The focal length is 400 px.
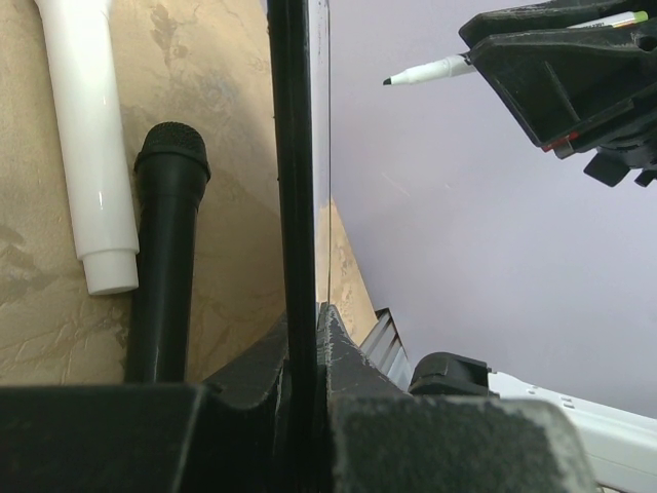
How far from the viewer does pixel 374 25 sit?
2.028 ft

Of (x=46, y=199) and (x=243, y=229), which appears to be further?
(x=243, y=229)

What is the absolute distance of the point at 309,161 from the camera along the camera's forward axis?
73 millimetres

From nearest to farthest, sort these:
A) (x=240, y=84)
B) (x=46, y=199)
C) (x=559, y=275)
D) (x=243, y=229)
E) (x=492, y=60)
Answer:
1. (x=492, y=60)
2. (x=46, y=199)
3. (x=243, y=229)
4. (x=240, y=84)
5. (x=559, y=275)

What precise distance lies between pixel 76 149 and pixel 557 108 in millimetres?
268

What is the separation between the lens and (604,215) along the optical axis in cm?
55.5

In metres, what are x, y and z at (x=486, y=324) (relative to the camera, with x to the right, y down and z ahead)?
(0.243, 0.119, 0.642)

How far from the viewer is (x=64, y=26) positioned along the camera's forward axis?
228 millimetres

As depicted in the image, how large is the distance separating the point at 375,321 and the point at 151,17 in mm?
489

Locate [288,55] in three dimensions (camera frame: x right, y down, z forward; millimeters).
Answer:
(-7, -31, 64)

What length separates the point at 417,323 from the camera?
68.2cm

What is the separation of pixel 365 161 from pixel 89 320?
0.51 m

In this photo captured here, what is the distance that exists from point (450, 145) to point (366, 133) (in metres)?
0.13

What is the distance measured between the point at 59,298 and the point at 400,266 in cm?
53.0

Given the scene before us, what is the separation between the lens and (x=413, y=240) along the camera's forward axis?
0.66m

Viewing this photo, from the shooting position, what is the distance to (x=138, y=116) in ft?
0.98

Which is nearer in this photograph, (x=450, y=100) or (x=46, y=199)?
(x=46, y=199)

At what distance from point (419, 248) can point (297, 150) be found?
601 mm

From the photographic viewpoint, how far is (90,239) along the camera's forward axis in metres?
0.21

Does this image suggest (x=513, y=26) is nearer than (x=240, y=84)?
Yes

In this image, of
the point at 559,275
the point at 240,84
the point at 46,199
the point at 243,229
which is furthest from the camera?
the point at 559,275

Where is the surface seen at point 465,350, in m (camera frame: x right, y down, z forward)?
(0.216, 0.167, 0.661)

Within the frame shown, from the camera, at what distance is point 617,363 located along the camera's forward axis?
58.8cm
